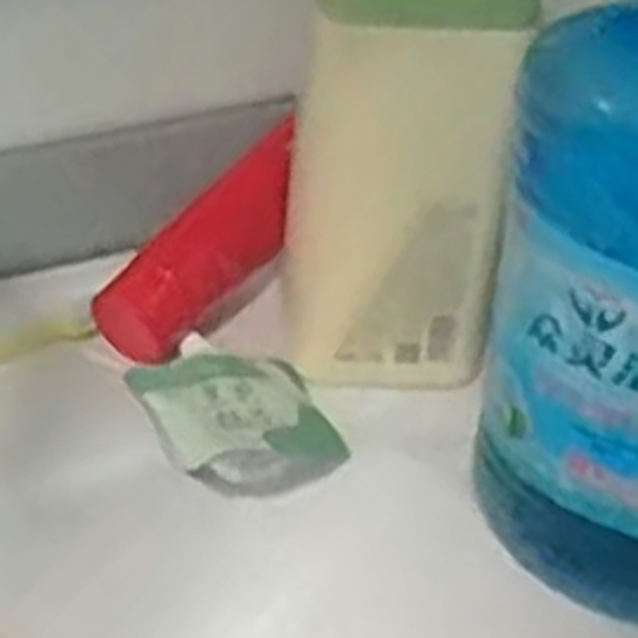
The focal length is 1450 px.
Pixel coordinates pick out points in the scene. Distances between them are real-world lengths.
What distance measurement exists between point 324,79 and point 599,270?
14.6 cm

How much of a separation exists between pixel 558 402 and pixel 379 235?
120mm

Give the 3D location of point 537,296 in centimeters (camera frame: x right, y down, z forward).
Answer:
(6.9, -0.7, 46.8)

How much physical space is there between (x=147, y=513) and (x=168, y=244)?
111 millimetres

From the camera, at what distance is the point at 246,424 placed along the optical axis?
0.553m

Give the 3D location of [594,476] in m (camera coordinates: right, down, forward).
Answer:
(0.087, 0.050, 0.473)

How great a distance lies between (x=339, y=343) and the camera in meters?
0.586

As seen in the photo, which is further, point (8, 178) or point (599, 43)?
point (8, 178)

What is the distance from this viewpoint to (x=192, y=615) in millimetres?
579

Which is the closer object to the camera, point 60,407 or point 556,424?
point 556,424

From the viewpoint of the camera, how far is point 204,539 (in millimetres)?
576

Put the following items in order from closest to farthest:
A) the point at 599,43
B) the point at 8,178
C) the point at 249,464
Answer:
the point at 599,43, the point at 249,464, the point at 8,178

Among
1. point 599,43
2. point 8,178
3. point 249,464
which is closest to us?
point 599,43

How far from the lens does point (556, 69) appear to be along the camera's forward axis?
0.437 meters

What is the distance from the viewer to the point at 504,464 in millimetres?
507

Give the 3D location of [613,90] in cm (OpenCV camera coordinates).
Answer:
(8.5, -6.6, 43.0)

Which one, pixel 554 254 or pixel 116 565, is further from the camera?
pixel 116 565

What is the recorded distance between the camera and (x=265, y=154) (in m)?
0.604

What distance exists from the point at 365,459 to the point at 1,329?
157mm

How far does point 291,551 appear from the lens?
57.0cm

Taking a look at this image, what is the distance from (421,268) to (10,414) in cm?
17.1

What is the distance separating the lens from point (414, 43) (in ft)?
1.686

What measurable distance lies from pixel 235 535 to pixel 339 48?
0.194 meters
